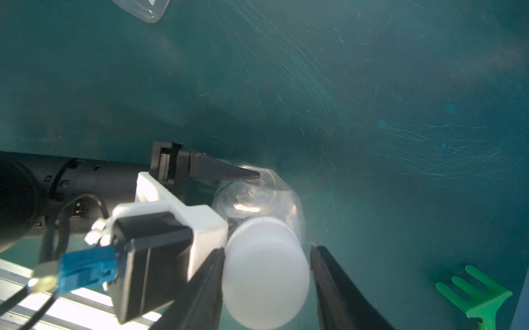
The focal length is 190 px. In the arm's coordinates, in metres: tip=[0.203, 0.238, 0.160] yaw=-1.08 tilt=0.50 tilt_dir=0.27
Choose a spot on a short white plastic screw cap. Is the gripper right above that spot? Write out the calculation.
Short white plastic screw cap: at (266, 274)
Spot straight below the gripper: (265, 260)
Error right in the picture ≈ -0.001 m
Error up in the picture ≈ -0.002 m
Picture right, in the arm's axes = (cos(yaw), sin(yaw)) = (cos(-1.08), sin(-1.08)) = (0.471, -0.882)
Picture up, in the arm's axes = (-sin(yaw), cos(yaw)) = (0.882, 0.471)
Move = error right · picture right + error up · picture up = -0.001 · (0.471, -0.882) + (-0.002) · (0.882, 0.471) = (-0.002, 0.000) m
New position = tip + move = (0.203, 0.238) + (-0.002, 0.000) = (0.201, 0.238) m
Length of the move = √((-0.002)² + 0.000²) = 0.002 m
Lined up (within 0.02 m)? 0.002 < 0.02, so yes
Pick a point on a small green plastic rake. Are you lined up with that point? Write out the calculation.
Small green plastic rake: at (480, 296)
Spot straight below the gripper: (265, 260)
Error right in the picture ≈ 0.314 m
Error up in the picture ≈ -0.126 m
Picture right, in the arm's axes = (cos(yaw), sin(yaw)) = (cos(-1.08), sin(-1.08)) = (0.471, -0.882)
Picture up, in the arm's axes = (-sin(yaw), cos(yaw)) = (0.882, 0.471)
Move = error right · picture right + error up · picture up = 0.314 · (0.471, -0.882) + (-0.126) · (0.882, 0.471) = (0.037, -0.336) m
New position = tip + move = (0.203, 0.238) + (0.037, -0.336) = (0.240, -0.098) m
Length of the move = √(0.037² + (-0.336)²) = 0.338 m
Lined up (within 0.02 m)? 0.338 ≥ 0.02, so no
